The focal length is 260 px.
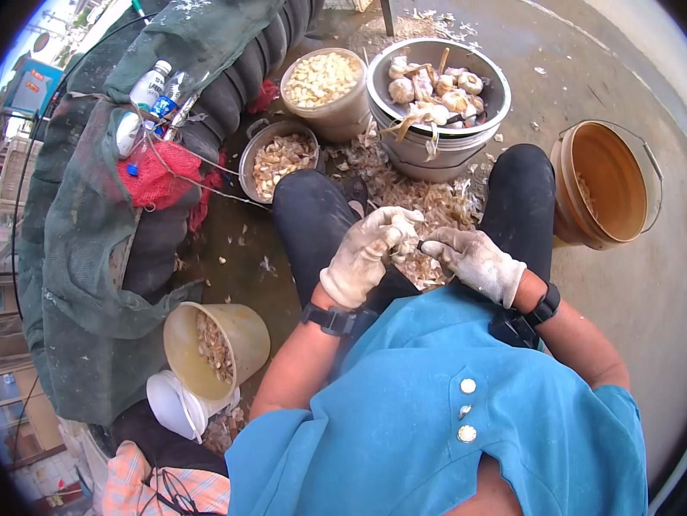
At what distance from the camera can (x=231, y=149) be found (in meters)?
0.967

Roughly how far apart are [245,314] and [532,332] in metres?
0.808

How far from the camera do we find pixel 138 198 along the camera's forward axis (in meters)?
0.384

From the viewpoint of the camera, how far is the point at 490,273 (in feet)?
0.884

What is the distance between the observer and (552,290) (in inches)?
9.41

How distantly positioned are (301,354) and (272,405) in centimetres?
8.2

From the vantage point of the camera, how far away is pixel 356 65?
63.0 centimetres

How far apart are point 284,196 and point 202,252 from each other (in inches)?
30.31

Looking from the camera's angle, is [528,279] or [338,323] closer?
[528,279]

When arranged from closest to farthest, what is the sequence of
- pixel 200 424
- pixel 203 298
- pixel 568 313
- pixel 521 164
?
pixel 568 313
pixel 521 164
pixel 200 424
pixel 203 298

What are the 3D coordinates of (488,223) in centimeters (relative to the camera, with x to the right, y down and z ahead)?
(23.9, -5.8, 38.7)

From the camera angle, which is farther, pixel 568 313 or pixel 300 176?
pixel 300 176

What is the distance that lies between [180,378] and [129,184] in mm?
625

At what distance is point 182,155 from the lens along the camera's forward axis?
40.9 centimetres

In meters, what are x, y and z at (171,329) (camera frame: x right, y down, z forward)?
(-0.578, 0.233, 0.724)

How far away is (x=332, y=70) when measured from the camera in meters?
0.636

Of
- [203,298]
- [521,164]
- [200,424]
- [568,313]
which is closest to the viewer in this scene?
[568,313]

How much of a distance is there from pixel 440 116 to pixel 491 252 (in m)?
0.298

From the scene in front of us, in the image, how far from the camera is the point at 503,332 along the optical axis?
0.266m

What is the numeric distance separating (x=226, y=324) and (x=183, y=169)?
17.77 inches

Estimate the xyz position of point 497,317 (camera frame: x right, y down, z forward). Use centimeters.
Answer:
(19.3, 7.4, 28.6)

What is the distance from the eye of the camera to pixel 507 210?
0.346 meters
